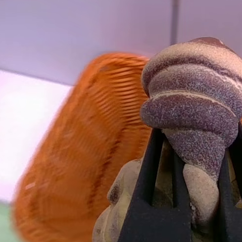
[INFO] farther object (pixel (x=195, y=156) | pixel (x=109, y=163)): pixel (x=109, y=163)
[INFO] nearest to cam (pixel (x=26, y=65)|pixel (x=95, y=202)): pixel (x=95, y=202)
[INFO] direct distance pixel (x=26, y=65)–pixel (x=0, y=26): 6 cm
